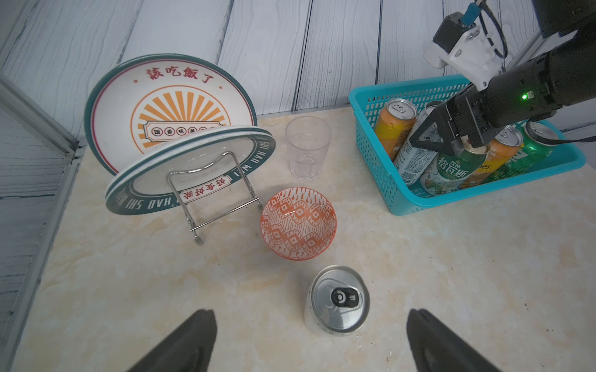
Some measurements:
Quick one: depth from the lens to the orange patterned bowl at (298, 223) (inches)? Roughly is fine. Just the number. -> 14
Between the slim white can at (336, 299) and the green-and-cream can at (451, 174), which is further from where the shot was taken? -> green-and-cream can
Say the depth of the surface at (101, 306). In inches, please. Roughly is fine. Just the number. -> 11
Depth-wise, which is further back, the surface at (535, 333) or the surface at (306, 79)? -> surface at (306, 79)
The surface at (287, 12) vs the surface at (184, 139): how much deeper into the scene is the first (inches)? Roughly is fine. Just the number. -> 8
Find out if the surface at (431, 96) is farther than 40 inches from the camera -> No.
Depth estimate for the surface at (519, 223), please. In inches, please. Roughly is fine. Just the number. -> 16
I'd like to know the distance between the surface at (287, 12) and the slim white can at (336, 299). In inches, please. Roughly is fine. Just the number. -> 18
